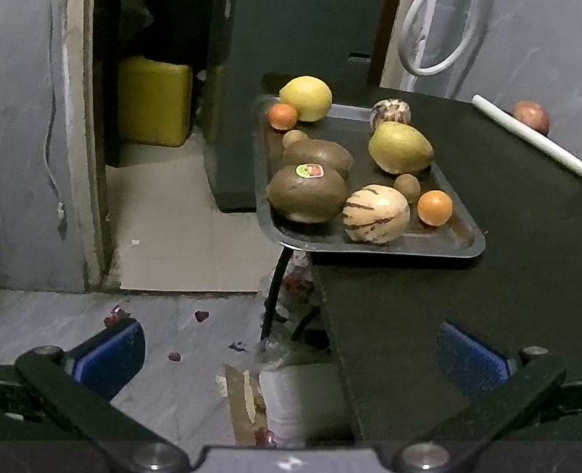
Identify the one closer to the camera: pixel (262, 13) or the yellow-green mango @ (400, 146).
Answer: yellow-green mango @ (400, 146)
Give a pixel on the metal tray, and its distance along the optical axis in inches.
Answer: (463, 244), 16 inches
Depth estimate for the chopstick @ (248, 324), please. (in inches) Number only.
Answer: not in the image
